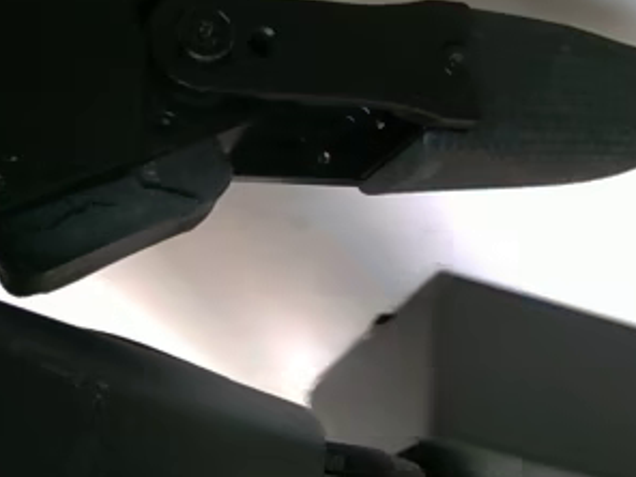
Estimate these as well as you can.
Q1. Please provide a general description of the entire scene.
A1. Dark mechanical gripper parts extend across the top and the lower left of the view, with round fasteners visible on the upper part. A grey, angular, box-like object stands at the lower right. The background is a pale, brightly lit surface with soft shading.

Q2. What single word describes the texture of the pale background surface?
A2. Smooth

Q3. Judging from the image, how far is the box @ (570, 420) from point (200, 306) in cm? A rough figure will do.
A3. 9 cm

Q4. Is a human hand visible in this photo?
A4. No, none is visible.

